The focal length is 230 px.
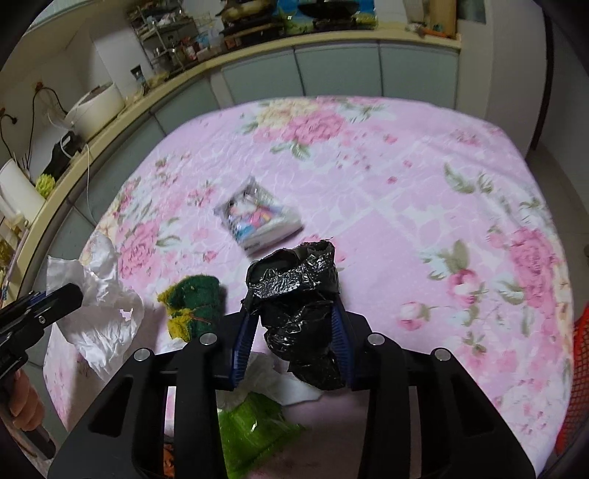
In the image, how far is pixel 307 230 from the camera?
0.188 metres

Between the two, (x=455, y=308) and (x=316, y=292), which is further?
(x=455, y=308)

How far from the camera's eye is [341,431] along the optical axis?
98 mm

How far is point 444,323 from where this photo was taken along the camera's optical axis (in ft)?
0.387

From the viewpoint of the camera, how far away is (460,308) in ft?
0.390

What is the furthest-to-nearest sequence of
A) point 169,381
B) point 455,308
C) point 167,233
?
point 167,233
point 455,308
point 169,381

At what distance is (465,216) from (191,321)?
0.232m

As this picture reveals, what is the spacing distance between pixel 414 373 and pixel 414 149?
0.233 m

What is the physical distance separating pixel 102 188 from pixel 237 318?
662mm

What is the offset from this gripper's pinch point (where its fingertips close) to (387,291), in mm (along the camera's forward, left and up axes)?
(13, -63, 3)

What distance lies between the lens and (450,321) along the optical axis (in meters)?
0.117

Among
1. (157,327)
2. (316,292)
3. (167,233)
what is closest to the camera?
(316,292)

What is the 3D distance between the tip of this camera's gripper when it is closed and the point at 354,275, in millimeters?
51

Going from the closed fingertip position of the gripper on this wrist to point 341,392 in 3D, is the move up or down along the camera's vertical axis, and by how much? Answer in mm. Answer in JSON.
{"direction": "down", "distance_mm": 55}

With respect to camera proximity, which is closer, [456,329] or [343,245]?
[456,329]

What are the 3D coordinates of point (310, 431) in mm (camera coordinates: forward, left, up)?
(102, -11, -115)

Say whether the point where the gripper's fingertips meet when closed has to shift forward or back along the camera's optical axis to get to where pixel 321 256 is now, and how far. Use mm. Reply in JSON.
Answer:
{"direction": "back", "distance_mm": 28}

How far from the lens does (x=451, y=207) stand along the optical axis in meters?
0.163

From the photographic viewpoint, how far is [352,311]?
5.57 inches

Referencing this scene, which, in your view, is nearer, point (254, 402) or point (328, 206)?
point (254, 402)

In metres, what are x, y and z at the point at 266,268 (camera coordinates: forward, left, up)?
(0.112, 0.013, -0.013)

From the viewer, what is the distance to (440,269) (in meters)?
0.139

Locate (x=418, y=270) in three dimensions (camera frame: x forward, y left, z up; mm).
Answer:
(144, -90, -21)

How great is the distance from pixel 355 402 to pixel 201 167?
31.3 centimetres

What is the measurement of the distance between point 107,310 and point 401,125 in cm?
35.9

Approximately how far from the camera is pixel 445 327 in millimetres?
116

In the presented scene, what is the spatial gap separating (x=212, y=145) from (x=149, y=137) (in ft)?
1.715
